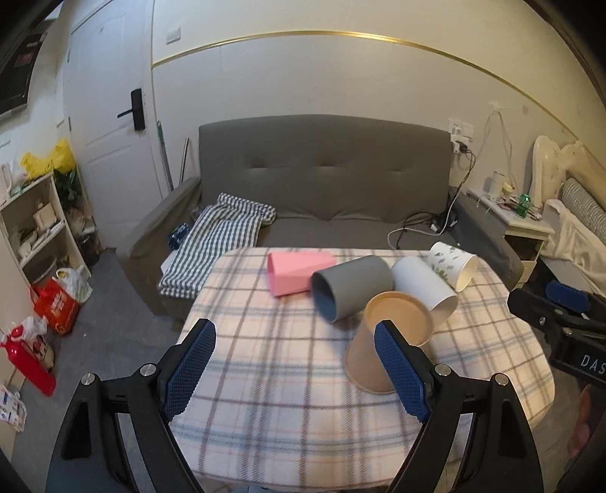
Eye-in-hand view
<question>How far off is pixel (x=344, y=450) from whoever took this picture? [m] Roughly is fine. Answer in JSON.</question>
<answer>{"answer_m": 0.17}</answer>
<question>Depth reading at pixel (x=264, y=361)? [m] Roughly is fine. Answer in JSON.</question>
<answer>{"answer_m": 0.26}</answer>
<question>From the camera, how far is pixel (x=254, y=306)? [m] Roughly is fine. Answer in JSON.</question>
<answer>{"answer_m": 0.33}</answer>
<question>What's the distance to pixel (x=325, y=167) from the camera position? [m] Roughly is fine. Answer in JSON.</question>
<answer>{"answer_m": 0.90}</answer>
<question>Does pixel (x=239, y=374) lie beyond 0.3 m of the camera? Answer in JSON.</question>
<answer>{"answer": false}</answer>
